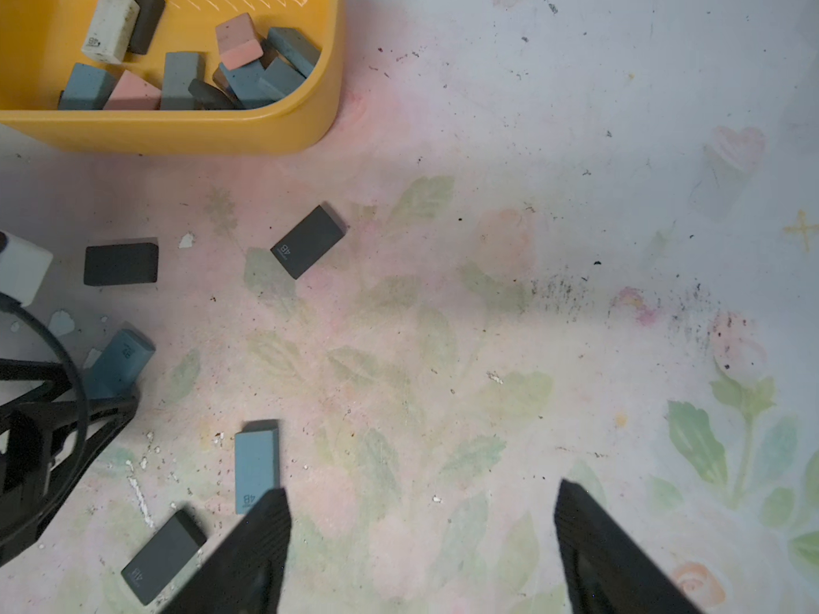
1. A card covers exactly one half of the image, left or right. Which half must it be if the blue-grey eraser at (255, 444) is hidden?
left
2. Is the strip of image to the left of the blue-grey eraser at (255, 444) narrower than the strip to its right?
yes
3. If pixels are streamed from the bottom row upward, does the black eraser at (174, 543) arrive before the blue-grey eraser at (255, 444)?
yes
